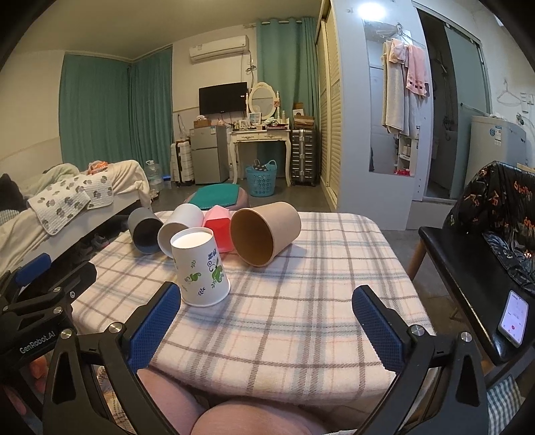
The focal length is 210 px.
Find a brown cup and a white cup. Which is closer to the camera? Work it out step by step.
Brown cup: pixel (260, 231), depth ≈ 36.3 cm
White cup: pixel (203, 281), depth ≈ 22.3 cm
Comparison: 22.3 < 36.3
Closer to the camera: white cup
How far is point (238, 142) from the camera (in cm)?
240.6
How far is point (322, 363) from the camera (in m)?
0.158
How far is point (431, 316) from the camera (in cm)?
67.9
